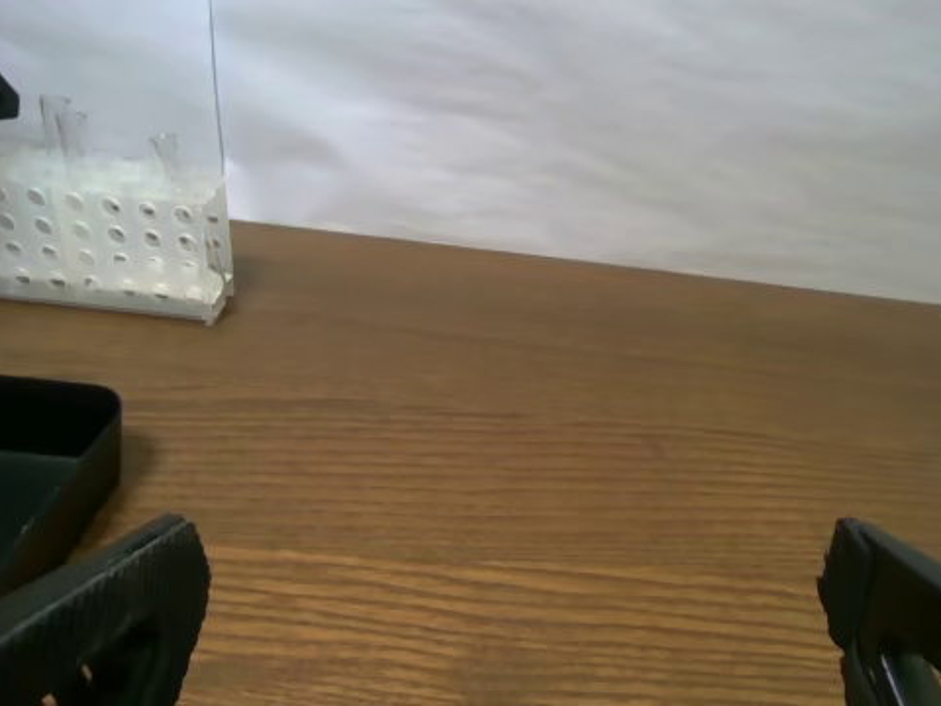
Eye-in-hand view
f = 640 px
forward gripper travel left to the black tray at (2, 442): 18.5 centimeters
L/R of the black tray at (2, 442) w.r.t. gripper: Left
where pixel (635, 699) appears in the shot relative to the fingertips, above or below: Below
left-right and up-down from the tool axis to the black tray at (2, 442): Left by 26.1 centimeters / down by 11.6 centimeters
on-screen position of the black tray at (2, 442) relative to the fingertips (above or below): Above
